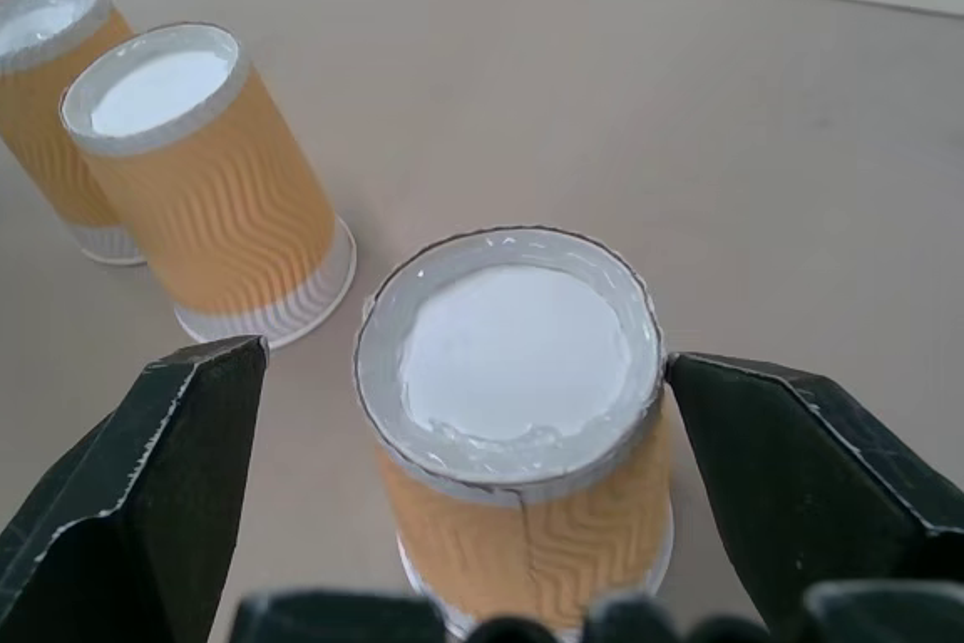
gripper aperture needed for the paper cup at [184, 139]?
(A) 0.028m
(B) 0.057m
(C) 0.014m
(B) 0.057m
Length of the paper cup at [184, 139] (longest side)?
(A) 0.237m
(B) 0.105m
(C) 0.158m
(B) 0.105m
